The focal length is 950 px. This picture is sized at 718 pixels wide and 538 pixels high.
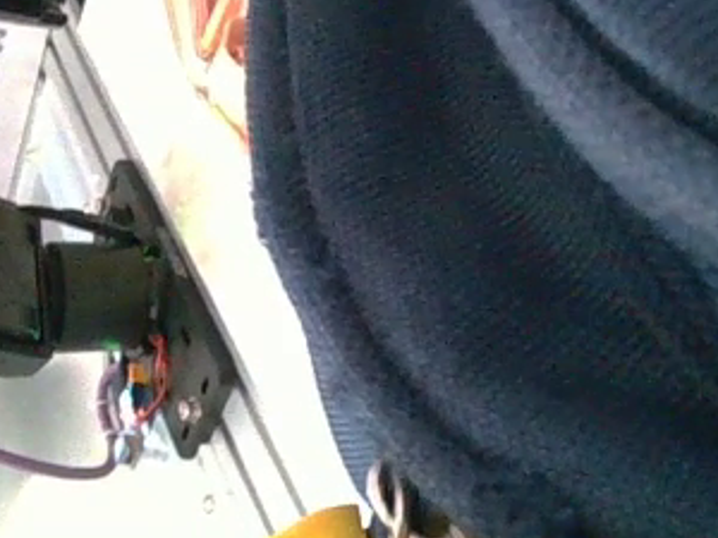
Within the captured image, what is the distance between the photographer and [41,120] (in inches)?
30.38

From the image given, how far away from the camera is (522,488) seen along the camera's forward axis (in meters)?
0.069

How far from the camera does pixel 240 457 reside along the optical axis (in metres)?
0.478

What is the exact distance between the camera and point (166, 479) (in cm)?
55.1

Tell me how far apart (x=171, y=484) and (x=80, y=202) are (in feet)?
0.794

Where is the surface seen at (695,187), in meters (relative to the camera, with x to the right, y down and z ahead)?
(0.023, -0.006, 0.065)

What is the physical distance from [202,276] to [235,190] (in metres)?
0.058

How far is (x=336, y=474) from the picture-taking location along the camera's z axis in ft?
1.341

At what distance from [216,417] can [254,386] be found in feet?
0.141

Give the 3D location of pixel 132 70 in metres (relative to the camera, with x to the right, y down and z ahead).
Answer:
(-0.147, -0.130, 0.609)

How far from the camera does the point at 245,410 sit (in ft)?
1.564

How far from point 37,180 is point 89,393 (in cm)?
21.5

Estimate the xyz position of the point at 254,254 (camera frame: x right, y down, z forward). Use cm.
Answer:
(-5.1, -0.8, 46.9)

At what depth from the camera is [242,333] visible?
47.9 centimetres

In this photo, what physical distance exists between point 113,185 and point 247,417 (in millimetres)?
215

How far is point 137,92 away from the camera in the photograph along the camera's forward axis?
1.982ft

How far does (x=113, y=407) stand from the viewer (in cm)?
58.6
